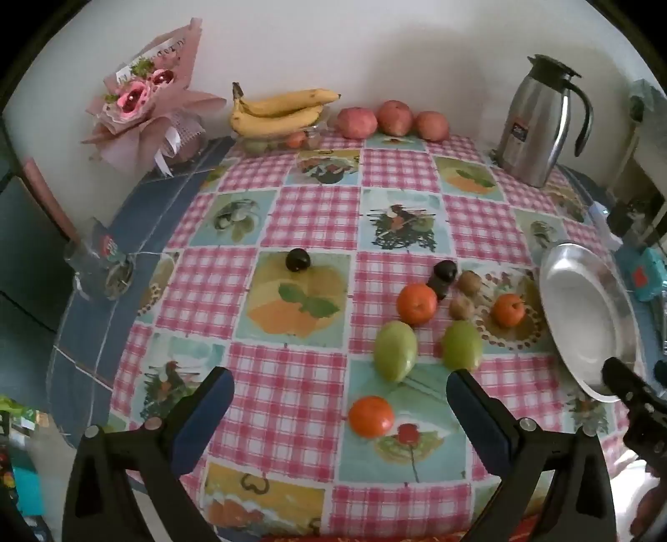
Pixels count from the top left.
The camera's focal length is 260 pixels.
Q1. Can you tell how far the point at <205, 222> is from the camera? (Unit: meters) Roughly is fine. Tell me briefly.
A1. The depth of the point at <205, 222> is 0.35 meters.

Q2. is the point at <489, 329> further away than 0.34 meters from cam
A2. No

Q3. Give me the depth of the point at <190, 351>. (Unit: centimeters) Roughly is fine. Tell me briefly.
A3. Along the camera's viewing axis, the point at <190, 351> is 25 centimeters out.

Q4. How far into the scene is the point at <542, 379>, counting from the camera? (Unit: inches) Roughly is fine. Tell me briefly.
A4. In camera coordinates, the point at <542, 379> has a depth of 8 inches.

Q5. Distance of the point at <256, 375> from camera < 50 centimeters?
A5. Yes

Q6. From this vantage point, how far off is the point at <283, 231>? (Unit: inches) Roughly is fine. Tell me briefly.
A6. From the lens, the point at <283, 231> is about 13 inches away.

